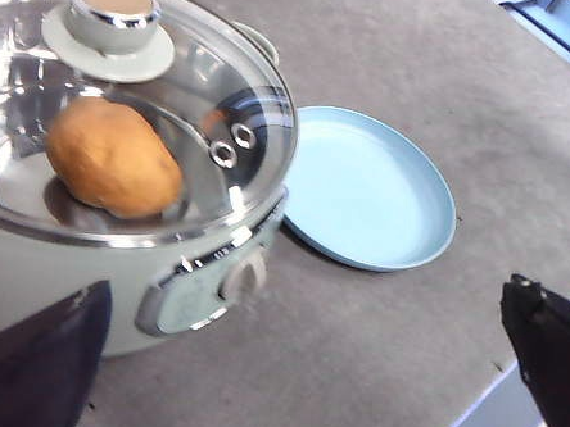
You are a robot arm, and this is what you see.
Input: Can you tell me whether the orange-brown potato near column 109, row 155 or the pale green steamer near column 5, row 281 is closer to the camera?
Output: The pale green steamer
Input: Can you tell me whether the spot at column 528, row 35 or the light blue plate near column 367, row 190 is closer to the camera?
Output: The light blue plate near column 367, row 190
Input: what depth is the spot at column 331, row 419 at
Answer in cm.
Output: 40.9cm
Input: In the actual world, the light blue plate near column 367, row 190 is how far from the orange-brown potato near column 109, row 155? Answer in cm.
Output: 28.0cm
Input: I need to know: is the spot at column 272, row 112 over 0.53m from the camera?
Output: No
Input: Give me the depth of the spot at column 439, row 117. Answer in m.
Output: 0.702m
